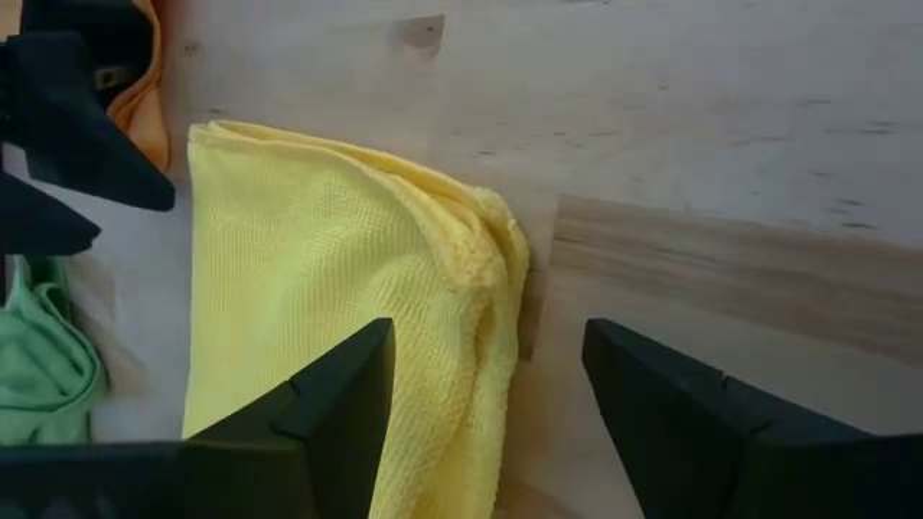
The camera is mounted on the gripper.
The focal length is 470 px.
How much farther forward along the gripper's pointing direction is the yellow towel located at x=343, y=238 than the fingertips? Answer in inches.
Still 1.6 in.
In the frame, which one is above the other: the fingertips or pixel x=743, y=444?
In the frame, the fingertips are above pixel x=743, y=444.
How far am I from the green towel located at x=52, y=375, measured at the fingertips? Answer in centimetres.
Roughly 34.3 cm.
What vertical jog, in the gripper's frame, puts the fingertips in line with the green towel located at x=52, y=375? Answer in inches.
Shift 4.8 in down.
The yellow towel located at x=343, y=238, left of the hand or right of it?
Left, that's it.
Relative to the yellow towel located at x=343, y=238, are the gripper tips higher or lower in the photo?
In the photo, the gripper tips appear lower than the yellow towel located at x=343, y=238.
